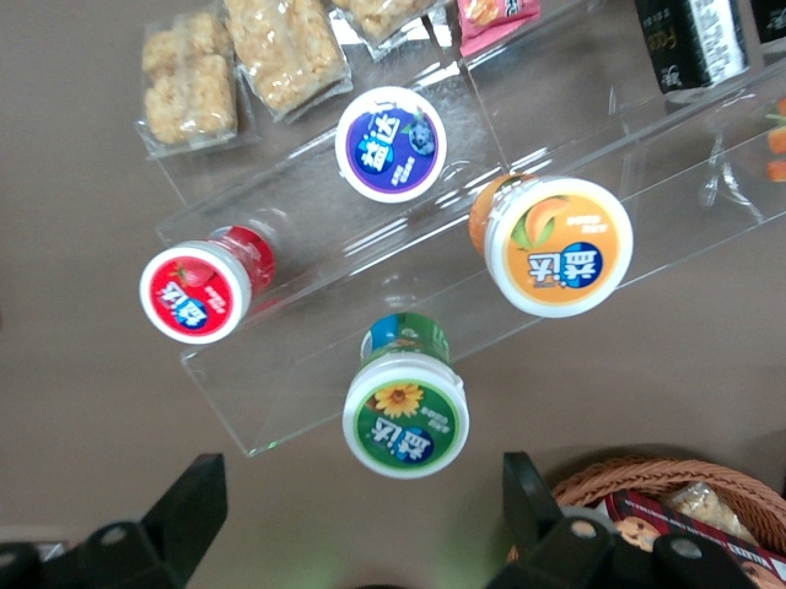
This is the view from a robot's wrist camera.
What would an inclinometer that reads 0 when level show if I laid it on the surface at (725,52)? around 6°
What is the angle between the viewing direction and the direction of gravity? around 16°
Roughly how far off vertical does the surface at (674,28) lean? around 6°
